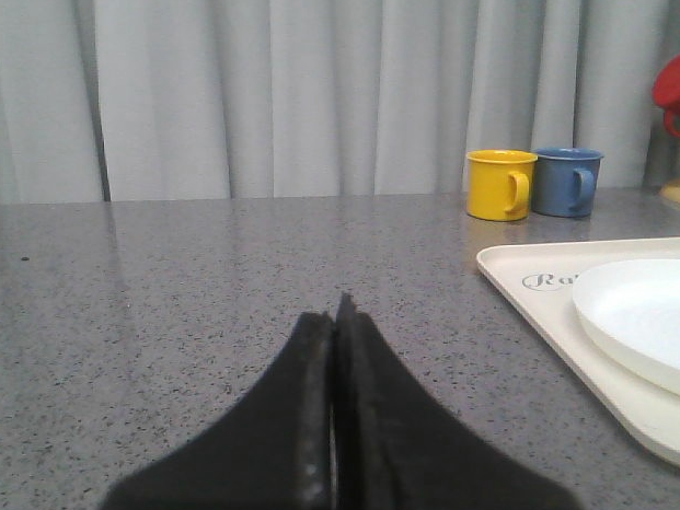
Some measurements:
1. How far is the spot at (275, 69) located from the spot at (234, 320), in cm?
approx. 38.1 cm
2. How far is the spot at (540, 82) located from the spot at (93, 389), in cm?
approx. 62.8 cm
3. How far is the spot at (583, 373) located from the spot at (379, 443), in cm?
approx. 25.6 cm
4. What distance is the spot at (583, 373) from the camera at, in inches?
approx. 11.5 in
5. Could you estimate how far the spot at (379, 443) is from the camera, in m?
approx. 0.071 m
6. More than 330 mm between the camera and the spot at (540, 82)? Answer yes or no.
yes
